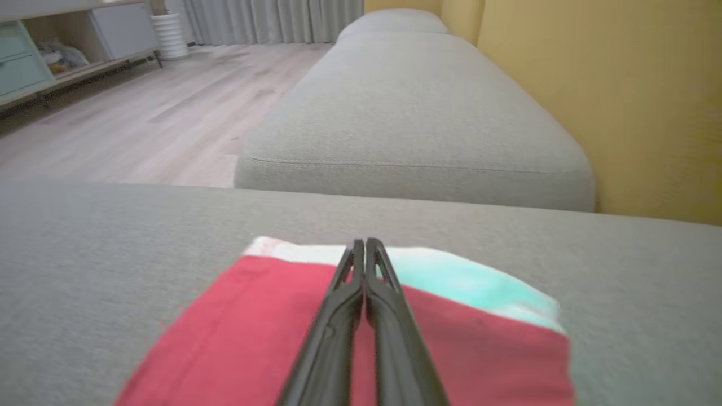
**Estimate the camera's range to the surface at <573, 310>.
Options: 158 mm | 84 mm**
158 mm

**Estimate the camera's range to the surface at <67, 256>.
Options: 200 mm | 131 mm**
200 mm

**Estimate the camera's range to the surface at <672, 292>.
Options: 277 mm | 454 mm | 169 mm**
169 mm

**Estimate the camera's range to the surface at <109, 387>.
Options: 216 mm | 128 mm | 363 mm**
128 mm

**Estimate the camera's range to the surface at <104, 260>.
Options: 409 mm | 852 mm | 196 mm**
196 mm

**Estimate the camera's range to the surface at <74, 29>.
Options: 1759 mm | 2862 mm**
1759 mm

